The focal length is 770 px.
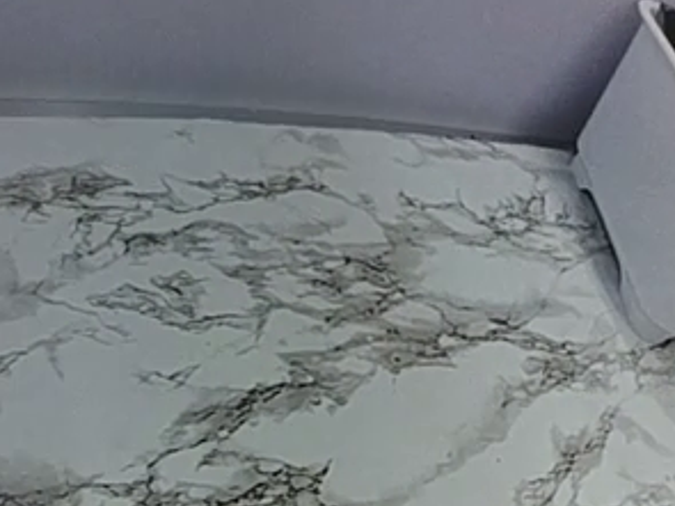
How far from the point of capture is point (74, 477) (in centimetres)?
35.4

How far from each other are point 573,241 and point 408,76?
193 mm

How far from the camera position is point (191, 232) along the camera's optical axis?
1.589ft

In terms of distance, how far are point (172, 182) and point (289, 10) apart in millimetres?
152

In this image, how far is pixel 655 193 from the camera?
21.99 inches

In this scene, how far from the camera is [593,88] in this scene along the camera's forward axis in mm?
699

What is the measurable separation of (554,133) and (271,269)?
38.1 cm

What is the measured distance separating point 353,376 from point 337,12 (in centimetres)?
26.9

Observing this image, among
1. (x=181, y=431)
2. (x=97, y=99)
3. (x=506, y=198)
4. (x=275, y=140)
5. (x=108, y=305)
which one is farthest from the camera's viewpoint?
(x=506, y=198)

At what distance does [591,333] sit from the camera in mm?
560

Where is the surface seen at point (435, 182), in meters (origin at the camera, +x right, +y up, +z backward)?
(0.078, 0.057, -0.611)

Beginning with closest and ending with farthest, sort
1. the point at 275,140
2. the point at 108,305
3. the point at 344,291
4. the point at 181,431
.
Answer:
1. the point at 181,431
2. the point at 108,305
3. the point at 344,291
4. the point at 275,140

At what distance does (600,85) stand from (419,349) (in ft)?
1.200

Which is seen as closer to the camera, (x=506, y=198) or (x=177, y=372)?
(x=177, y=372)

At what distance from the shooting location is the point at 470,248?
570 mm

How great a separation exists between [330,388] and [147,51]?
272 millimetres

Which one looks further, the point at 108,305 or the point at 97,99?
the point at 97,99

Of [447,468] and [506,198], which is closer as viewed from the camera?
[447,468]

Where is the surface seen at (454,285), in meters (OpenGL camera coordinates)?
(0.082, -0.022, -0.539)

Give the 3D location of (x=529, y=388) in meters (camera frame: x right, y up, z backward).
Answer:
(0.129, -0.089, -0.500)

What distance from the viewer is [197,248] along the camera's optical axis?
477 mm

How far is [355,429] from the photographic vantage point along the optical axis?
431mm

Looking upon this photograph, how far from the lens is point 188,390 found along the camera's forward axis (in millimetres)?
410
